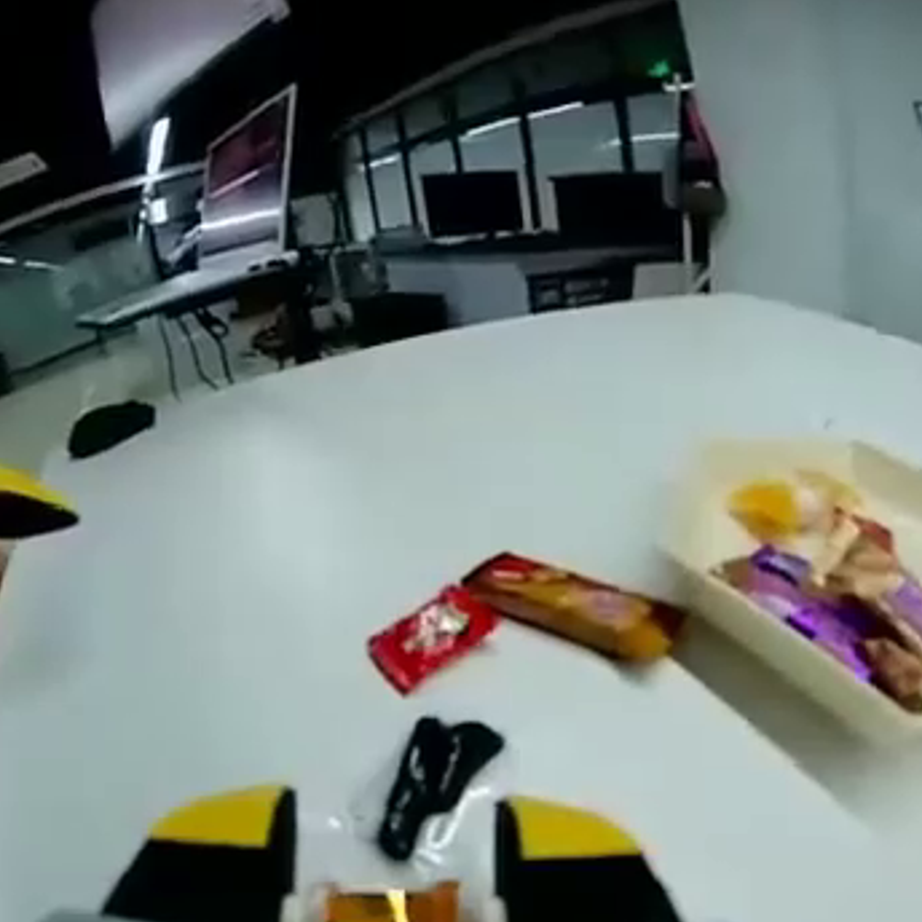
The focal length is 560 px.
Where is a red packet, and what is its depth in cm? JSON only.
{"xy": [454, 620], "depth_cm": 20.4}
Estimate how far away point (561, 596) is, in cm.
20.2
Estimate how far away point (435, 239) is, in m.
2.412
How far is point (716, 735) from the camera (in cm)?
15.2
